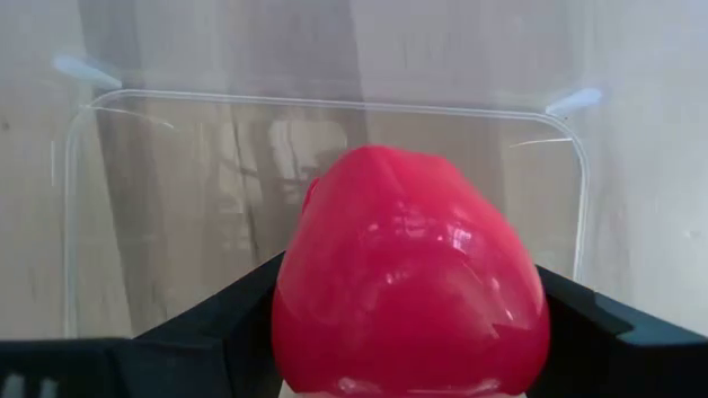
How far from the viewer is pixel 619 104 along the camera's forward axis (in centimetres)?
12.2

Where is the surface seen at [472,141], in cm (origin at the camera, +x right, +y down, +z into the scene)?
(4.0, -1.9, 12.2)

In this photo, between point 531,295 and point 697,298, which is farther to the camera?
point 697,298

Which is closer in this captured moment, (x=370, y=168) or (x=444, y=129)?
(x=370, y=168)

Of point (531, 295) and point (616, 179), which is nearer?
point (531, 295)

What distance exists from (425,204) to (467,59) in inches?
2.87

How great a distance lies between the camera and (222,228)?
122 mm

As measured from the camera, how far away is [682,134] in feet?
0.404

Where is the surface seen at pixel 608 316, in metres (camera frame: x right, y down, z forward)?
(0.045, 0.021, 0.063)

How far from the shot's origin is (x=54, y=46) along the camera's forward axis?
118mm

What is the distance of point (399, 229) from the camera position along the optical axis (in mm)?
67

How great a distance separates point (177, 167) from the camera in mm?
121

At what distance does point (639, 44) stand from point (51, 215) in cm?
20.4

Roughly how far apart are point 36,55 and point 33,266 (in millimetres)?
68

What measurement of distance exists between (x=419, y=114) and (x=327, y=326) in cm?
8.0

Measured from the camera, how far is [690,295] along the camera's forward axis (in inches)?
4.98

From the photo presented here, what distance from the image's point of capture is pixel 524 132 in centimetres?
12.2

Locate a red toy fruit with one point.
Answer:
(412, 277)
